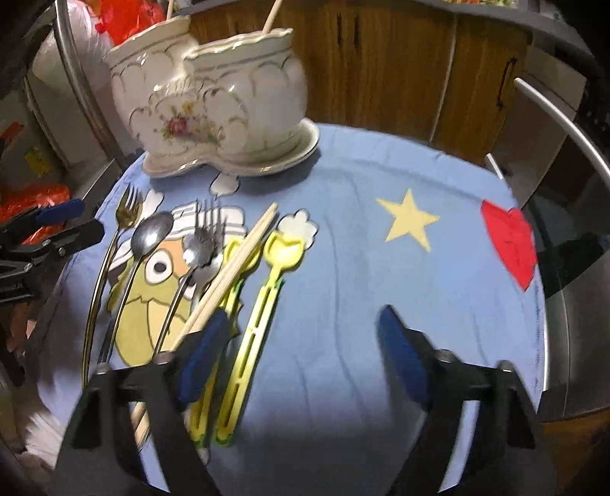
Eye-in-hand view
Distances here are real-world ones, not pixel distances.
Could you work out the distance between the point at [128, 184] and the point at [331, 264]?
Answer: 24.5 centimetres.
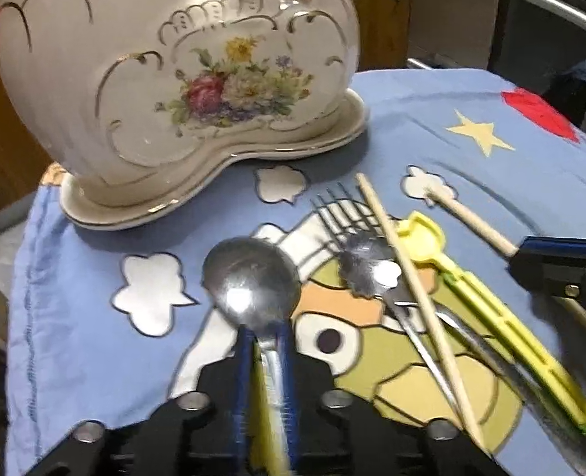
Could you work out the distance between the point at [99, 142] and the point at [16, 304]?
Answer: 9.6 centimetres.
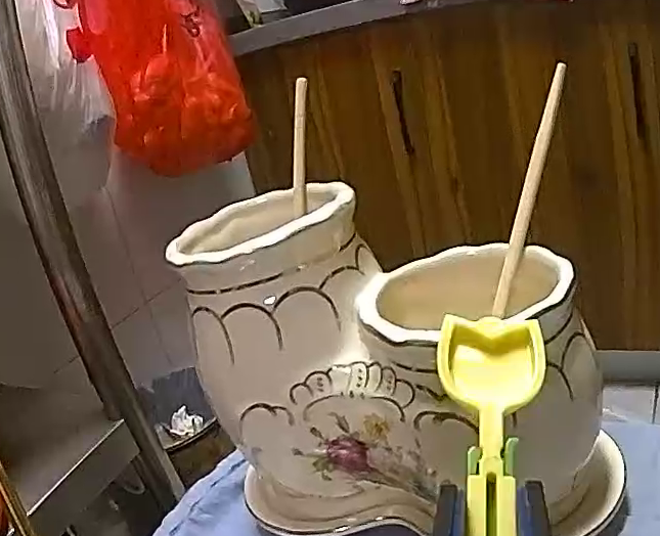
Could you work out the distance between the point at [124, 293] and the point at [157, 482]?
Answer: 49.2 centimetres.
